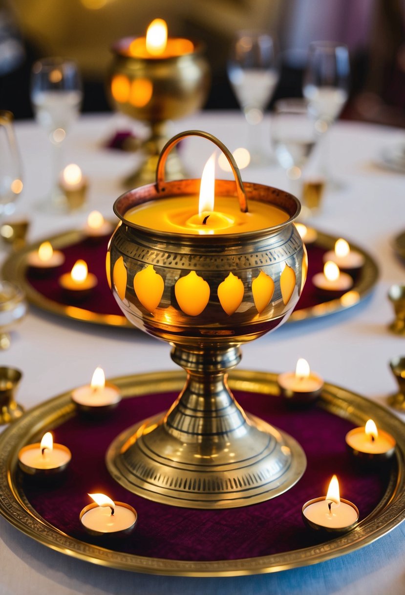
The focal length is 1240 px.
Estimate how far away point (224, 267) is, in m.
0.804
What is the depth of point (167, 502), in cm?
84.0
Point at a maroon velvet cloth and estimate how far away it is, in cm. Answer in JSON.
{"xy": [208, 523], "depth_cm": 82.1}
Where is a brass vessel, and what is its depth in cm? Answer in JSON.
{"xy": [207, 351], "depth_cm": 85.0}
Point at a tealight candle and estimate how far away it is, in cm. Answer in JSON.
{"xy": [108, 517], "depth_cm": 81.5}
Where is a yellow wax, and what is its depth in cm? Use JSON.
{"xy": [215, 220], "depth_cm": 84.1}
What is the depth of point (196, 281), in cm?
80.0
